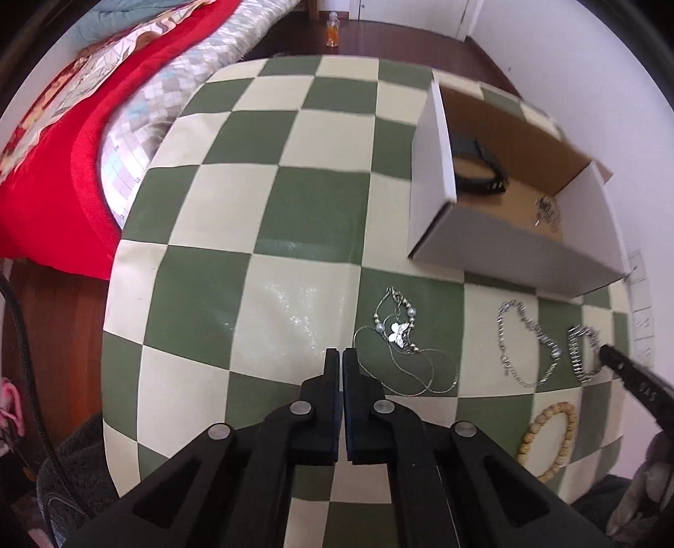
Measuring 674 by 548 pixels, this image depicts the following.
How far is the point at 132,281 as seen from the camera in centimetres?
17.3

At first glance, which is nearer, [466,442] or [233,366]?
[466,442]

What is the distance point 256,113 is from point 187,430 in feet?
0.982

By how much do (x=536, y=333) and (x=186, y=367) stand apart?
27.8cm

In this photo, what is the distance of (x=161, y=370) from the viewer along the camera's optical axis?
0.503ft

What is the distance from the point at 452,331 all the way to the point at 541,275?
9.2 cm

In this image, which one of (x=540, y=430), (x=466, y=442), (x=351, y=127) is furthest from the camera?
(x=351, y=127)

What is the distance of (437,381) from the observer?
0.521 ft

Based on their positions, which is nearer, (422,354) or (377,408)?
(377,408)

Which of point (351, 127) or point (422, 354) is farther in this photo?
point (351, 127)

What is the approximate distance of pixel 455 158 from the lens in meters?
0.218

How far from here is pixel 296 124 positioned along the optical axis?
22.6 cm

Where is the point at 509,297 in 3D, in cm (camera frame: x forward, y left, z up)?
(17.9, -14.0, -1.7)

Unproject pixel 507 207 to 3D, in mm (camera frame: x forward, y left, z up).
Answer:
(205, -161, 65)

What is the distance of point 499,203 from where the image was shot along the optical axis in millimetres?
206

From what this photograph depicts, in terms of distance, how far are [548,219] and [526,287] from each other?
0.310ft

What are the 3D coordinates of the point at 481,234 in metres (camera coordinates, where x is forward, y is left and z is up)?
(0.138, -0.086, 0.024)

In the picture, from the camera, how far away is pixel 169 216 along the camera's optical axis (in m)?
0.192

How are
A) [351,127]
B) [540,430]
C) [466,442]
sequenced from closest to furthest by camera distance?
[466,442], [540,430], [351,127]

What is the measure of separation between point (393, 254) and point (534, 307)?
0.136 metres

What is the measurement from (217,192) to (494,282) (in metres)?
0.240

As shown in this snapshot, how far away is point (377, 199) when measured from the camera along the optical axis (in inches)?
7.87

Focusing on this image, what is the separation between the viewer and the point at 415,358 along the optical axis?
163mm
